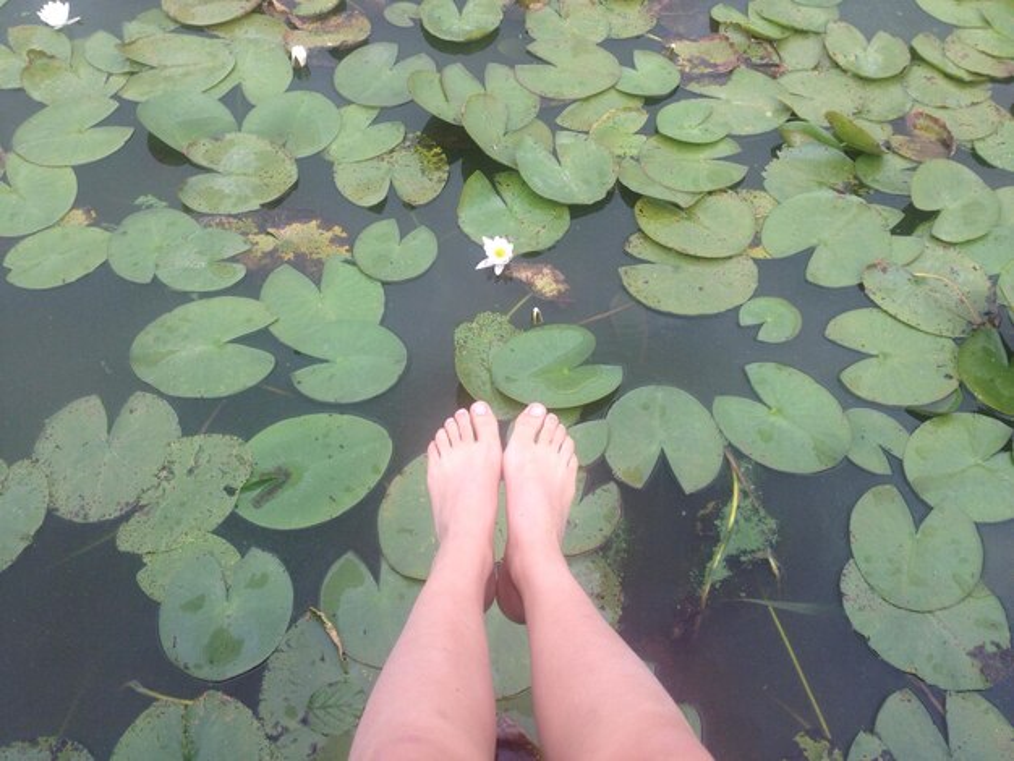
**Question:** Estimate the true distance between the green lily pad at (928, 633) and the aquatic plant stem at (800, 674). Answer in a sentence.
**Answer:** Measured in 3D, the distance from the green lily pad at (928, 633) to the aquatic plant stem at (800, 674) is 0.15m.

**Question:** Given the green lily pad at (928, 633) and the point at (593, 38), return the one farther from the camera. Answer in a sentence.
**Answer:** Measured from the camera, the farther of the green lily pad at (928, 633) and the point at (593, 38) is the point at (593, 38).

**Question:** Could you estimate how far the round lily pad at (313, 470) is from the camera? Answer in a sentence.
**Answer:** The round lily pad at (313, 470) appears at a camera distance of 1.34m.

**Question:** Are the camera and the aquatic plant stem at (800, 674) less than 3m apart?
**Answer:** yes

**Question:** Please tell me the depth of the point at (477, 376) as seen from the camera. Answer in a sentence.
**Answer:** The depth at the point at (477, 376) is 1.43m.

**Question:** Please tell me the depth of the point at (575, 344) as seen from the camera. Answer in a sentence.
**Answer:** Looking through the camera, the point at (575, 344) is about 1.44m away.

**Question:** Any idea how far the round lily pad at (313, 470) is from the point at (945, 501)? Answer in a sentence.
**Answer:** The 3D distance between the round lily pad at (313, 470) and the point at (945, 501) comes to 0.78m.

